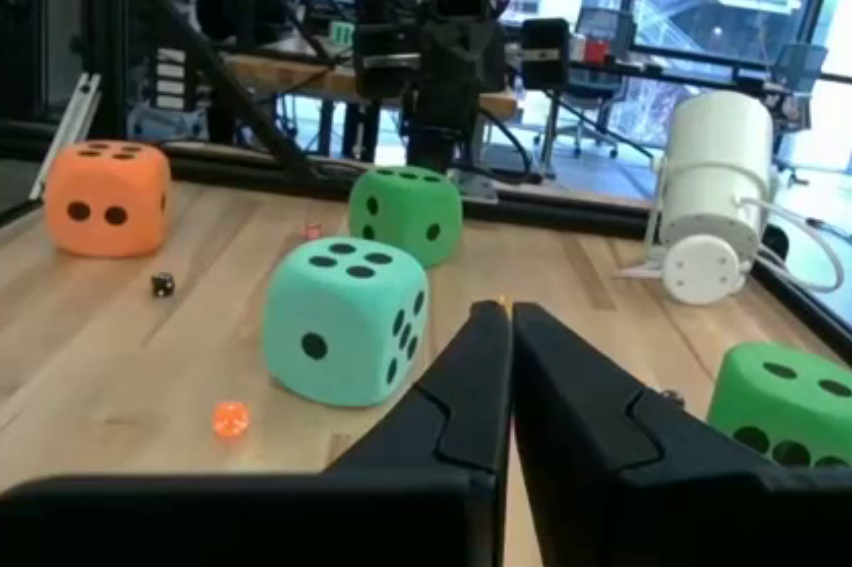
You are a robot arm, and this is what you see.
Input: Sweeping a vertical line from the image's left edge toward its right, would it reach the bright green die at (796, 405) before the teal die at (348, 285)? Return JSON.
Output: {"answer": "no"}
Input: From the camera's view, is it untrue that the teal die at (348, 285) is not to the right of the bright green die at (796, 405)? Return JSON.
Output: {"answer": "no"}
